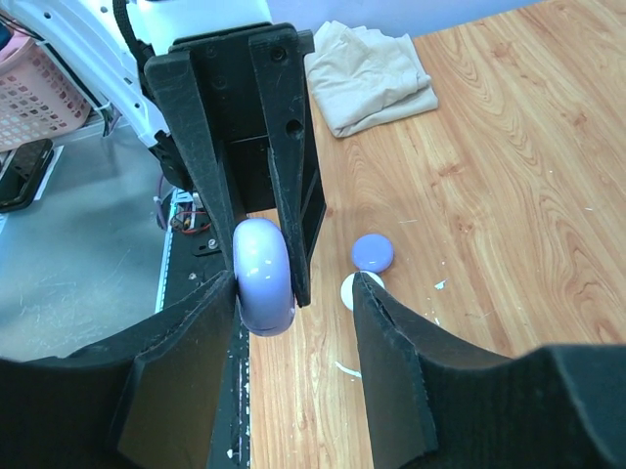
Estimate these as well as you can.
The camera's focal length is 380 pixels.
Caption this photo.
Robot gripper holding a shiny lavender object

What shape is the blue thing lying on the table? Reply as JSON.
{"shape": "round"}

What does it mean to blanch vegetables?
Boil briefly, then cool in ice water

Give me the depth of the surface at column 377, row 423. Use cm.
Approx. 10.0 cm.

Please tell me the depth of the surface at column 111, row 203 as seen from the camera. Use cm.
Approx. 63.2 cm.

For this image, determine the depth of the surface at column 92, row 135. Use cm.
Approx. 76.5 cm.

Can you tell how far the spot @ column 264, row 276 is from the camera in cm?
Approx. 14.4 cm.

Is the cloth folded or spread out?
The cloth is folded.

